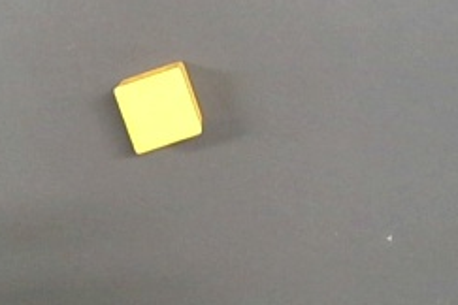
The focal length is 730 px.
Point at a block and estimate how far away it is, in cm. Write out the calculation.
Position in the image: (157, 100)
Opposite edges: (147, 71), (171, 144)
Apparent span = √((171 - 147)² + (144 - 71)²) = 77 px
Actual span ≈ 5.4 cm
Distance = focal length × actual span / apparent span = 730 × 5.4 / 77 = 51.2 cm
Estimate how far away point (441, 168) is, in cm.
56.2
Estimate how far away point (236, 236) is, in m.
0.57
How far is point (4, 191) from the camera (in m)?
0.57
